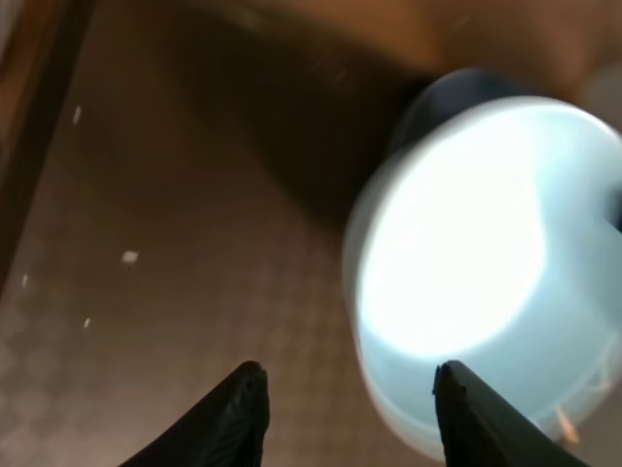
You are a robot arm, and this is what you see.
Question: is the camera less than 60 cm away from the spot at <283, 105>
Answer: Yes.

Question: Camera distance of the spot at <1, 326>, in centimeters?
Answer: 20.4

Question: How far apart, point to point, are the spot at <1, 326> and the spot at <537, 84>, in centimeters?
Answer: 44.2

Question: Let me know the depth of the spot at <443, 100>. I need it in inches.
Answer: 11.0

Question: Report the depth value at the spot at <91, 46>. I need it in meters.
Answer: 0.229

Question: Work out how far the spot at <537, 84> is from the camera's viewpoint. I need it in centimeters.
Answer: 38.5

